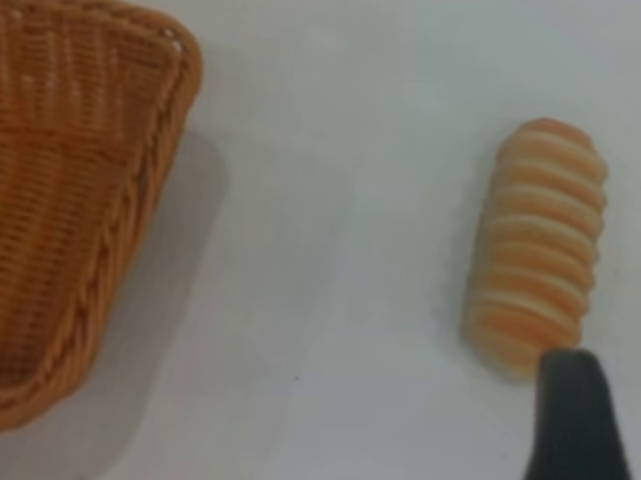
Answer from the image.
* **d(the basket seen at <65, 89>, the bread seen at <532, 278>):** 25.1cm
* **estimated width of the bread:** 6.1cm
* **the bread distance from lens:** 44.4cm
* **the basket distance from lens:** 47.1cm
